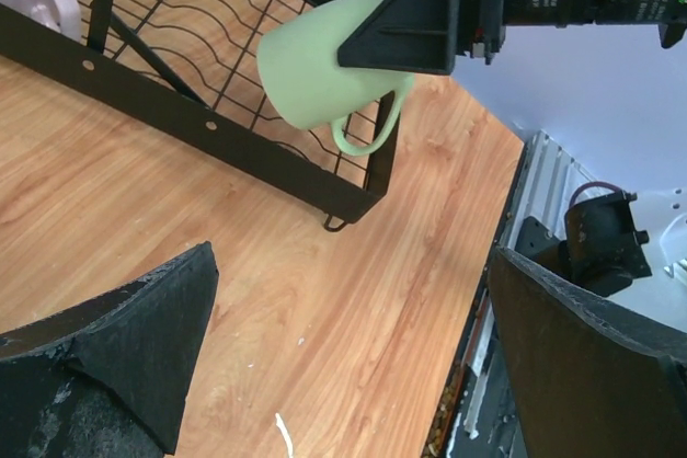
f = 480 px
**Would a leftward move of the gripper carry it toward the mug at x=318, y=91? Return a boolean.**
True

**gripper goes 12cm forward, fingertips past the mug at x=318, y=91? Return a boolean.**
False

